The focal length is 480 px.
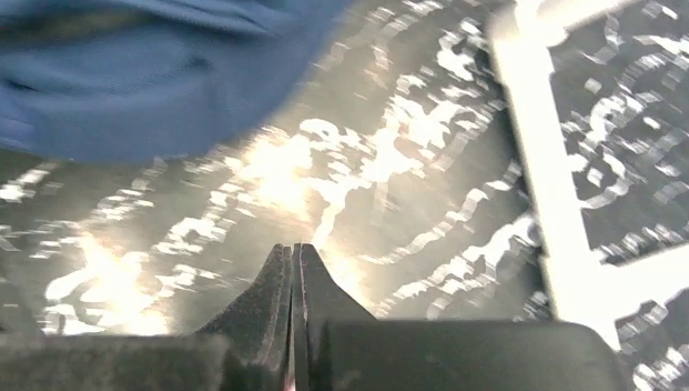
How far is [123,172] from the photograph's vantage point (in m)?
0.283

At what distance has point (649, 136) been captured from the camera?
0.394 meters

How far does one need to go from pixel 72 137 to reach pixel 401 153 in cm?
21.8

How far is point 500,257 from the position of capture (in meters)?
0.356

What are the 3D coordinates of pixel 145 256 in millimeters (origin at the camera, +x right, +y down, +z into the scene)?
(-122, 37, 286)

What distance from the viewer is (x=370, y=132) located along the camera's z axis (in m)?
0.329

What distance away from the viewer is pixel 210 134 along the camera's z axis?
208 mm

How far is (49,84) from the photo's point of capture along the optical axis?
155 mm

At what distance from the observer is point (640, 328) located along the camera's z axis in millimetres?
388

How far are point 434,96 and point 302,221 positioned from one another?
0.420ft

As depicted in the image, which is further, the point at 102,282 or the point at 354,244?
the point at 354,244

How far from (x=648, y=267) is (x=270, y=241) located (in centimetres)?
28.1

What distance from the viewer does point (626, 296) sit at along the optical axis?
0.360m

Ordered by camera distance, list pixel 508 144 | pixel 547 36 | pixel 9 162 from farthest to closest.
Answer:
pixel 508 144, pixel 547 36, pixel 9 162

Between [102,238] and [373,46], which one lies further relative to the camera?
[373,46]

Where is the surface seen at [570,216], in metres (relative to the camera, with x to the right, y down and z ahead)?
(0.154, 0.014, 0.343)

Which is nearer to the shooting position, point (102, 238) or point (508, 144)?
point (102, 238)

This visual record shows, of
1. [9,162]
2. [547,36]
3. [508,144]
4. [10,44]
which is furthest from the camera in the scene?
[508,144]

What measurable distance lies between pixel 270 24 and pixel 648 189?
0.338 m

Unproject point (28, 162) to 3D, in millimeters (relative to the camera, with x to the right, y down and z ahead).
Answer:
(-188, -19, 268)

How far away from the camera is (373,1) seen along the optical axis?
330mm

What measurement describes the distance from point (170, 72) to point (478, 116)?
0.236 metres

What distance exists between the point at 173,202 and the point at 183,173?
0.062 feet
